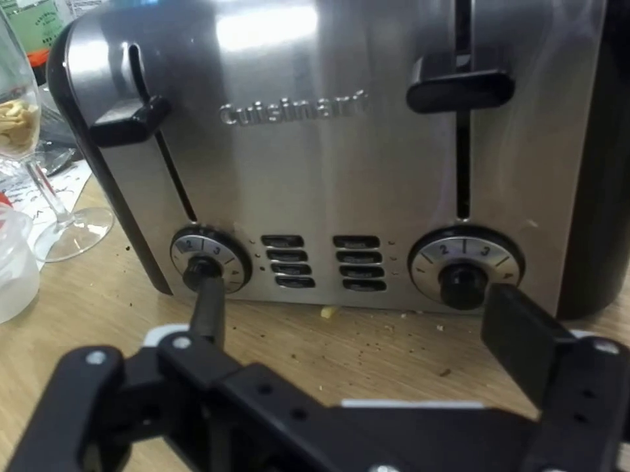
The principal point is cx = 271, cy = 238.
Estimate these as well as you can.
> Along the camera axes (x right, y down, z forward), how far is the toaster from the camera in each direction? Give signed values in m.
(0.039, -0.037, 0.211)
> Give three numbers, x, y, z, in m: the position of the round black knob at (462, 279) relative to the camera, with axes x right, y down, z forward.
(0.088, 0.019, 0.219)
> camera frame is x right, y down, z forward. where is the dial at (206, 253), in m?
(-0.035, 0.009, 0.274)
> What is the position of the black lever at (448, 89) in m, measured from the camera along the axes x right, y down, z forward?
(0.059, -0.049, 0.158)
